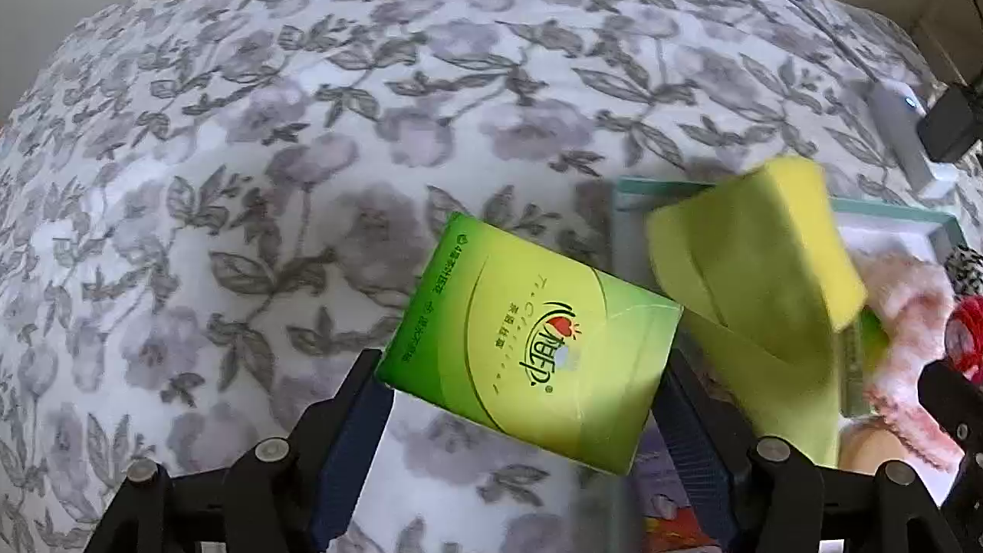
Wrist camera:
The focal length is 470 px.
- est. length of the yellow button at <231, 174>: not in frame
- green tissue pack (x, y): <531, 346>
